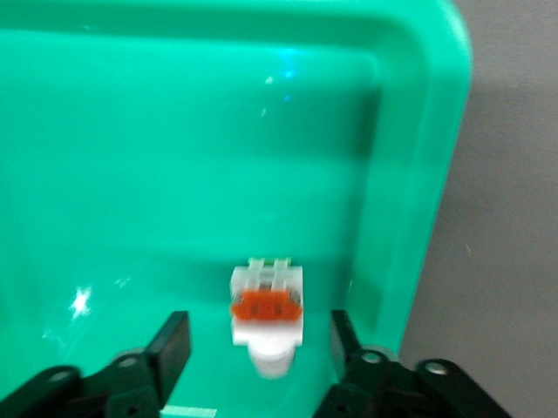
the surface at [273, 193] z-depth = 0.171 metres
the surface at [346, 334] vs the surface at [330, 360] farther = The surface at [330, 360]
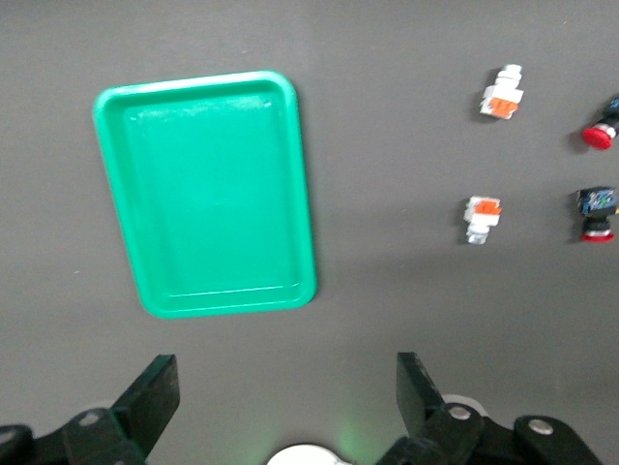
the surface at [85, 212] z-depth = 0.552 metres
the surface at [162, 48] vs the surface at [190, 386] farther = The surface at [190, 386]
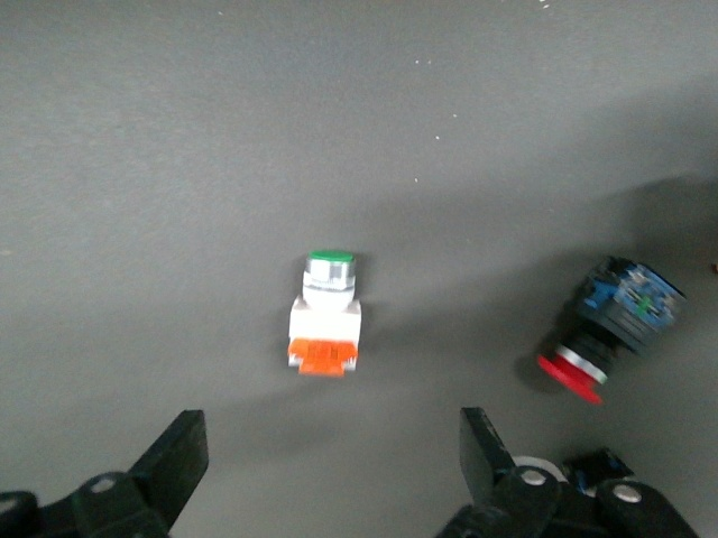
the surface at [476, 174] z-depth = 0.240 metres
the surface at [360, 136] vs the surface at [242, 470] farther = The surface at [242, 470]
